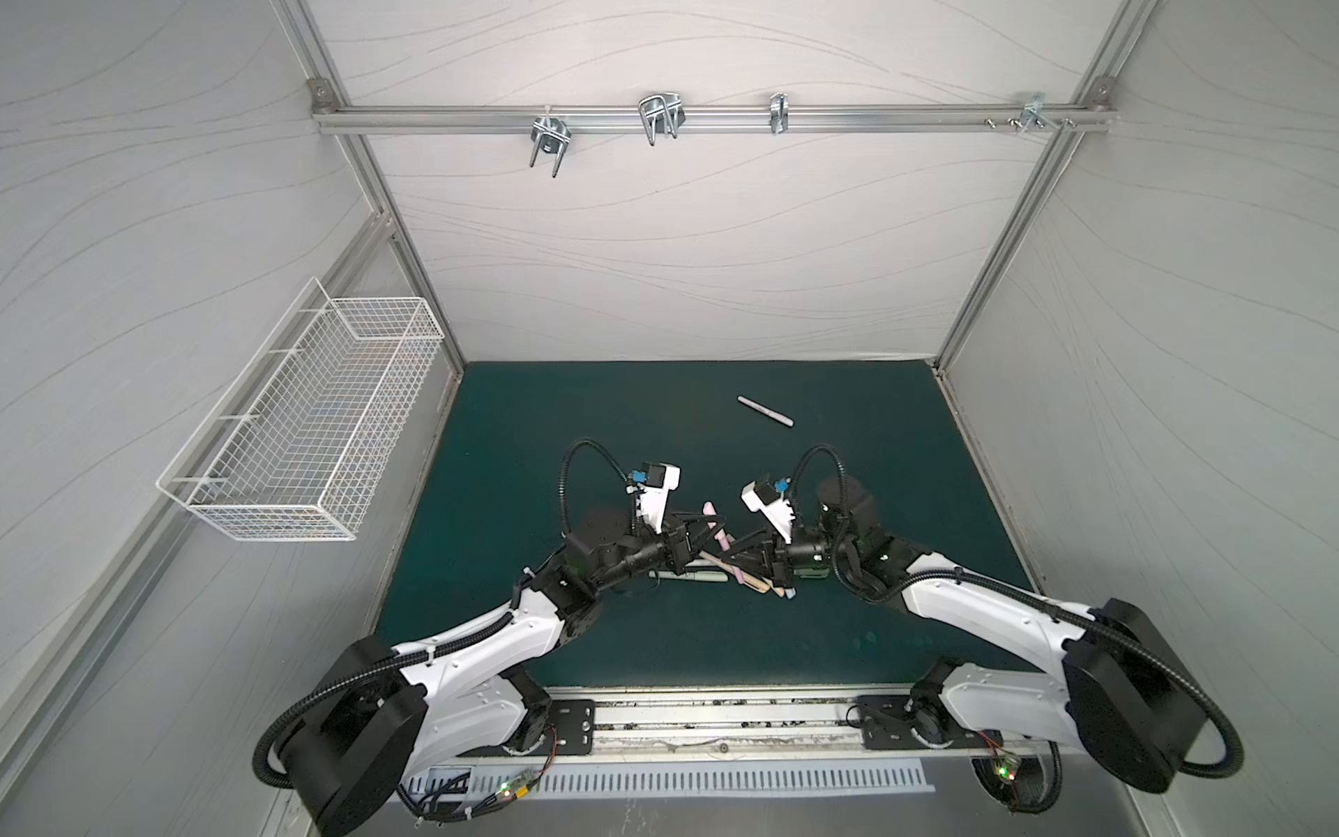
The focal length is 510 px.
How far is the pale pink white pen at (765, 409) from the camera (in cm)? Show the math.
Edges: (737, 395), (793, 423)
True size ≈ 14.4 cm
Size in pixels = √((793 - 737)² + (423 - 395)²) = 63 px
Distance from the camera = focal length × true size / size in pixels = 510 × 14.4 / 63 = 116.6 cm
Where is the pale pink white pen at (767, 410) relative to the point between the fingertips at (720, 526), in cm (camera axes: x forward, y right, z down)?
40.3, 13.5, -17.1
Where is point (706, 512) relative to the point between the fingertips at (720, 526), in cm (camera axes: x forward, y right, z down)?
-1.0, -2.1, -2.4
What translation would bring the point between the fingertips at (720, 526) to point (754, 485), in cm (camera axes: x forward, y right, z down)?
-2.9, 4.6, -6.5
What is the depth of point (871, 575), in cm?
63.1
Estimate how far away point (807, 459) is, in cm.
65.3
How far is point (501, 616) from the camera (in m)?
0.544
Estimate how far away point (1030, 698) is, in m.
0.532
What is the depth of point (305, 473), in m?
0.666
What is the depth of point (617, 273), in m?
1.086
